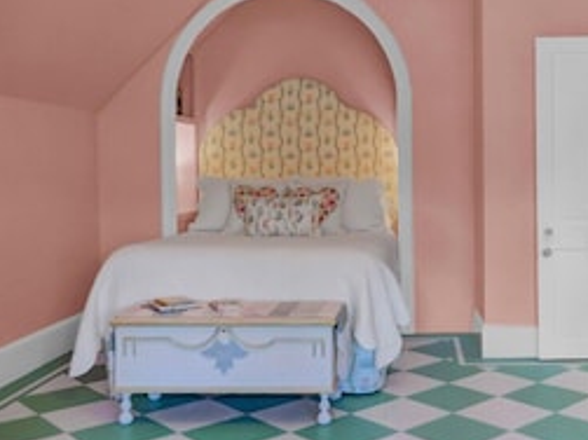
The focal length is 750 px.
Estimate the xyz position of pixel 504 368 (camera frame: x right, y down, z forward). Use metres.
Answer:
(1.25, 0.88, 4.32)

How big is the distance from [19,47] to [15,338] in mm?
1646

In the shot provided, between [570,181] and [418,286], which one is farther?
[418,286]

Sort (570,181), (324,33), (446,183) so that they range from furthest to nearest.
(324,33)
(446,183)
(570,181)

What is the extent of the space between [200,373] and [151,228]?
199 cm

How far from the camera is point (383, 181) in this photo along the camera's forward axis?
614cm

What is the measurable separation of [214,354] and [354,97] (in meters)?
3.19

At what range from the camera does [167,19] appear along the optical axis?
16.8 ft

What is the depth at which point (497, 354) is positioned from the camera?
14.9 feet

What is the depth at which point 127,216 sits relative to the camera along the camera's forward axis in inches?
220

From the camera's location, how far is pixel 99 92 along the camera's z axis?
5.29 metres

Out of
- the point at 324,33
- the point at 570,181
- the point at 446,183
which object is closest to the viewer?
the point at 570,181

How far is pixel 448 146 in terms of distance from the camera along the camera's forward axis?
5070 mm

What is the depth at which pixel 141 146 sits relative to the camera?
18.2 feet

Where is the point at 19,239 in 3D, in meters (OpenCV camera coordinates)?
(-1.52, 0.10, 4.64)

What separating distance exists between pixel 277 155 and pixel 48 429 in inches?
125

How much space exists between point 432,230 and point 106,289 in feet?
7.04

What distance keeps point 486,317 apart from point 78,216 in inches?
109

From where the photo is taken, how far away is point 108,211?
5600 millimetres

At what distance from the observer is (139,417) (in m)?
3.85

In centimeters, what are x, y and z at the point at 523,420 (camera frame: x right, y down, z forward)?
(109, 95, 346)

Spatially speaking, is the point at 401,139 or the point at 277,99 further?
the point at 277,99
